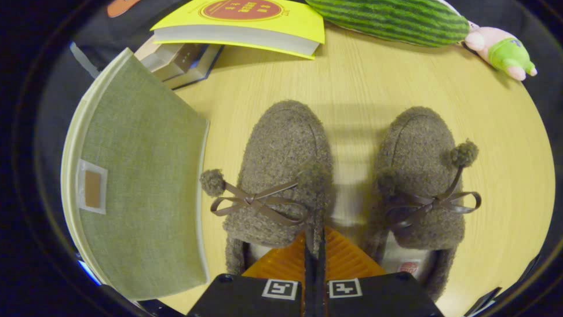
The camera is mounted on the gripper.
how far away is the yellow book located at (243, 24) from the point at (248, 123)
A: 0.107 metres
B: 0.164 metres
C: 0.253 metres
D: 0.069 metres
B
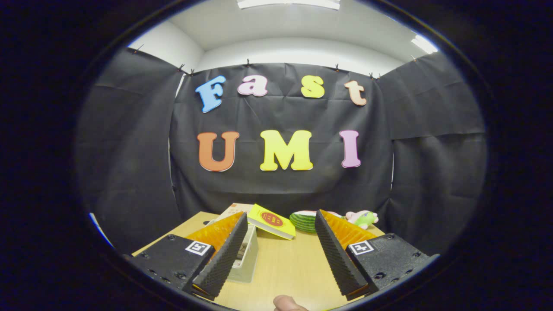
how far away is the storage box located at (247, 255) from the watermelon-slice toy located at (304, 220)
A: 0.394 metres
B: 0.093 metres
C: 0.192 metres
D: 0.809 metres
A
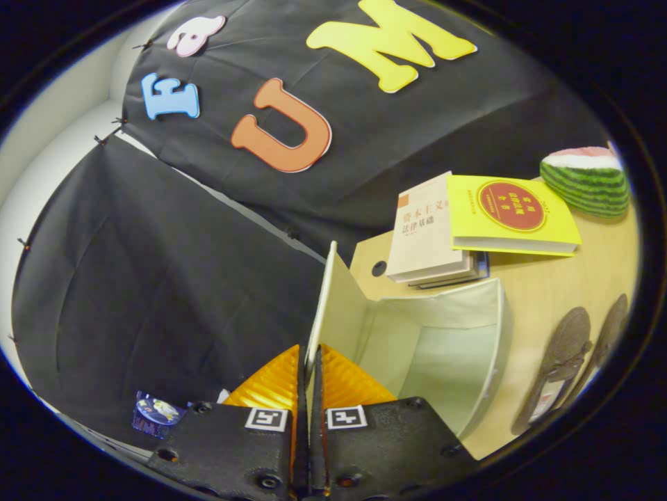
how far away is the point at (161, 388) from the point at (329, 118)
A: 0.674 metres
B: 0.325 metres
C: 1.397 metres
C
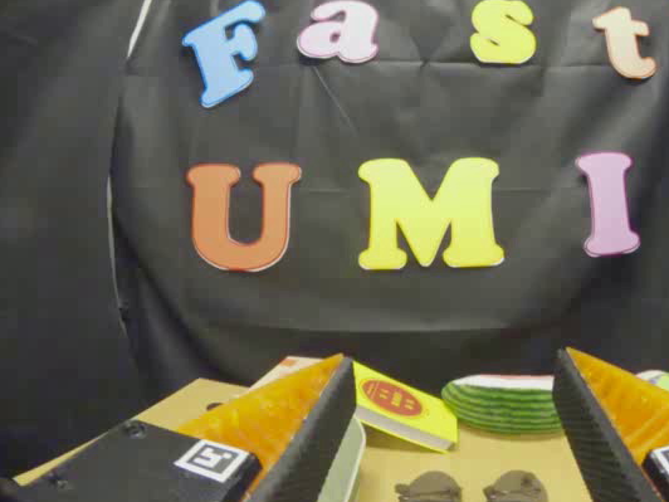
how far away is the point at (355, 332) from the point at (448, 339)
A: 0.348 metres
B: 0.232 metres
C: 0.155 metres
B
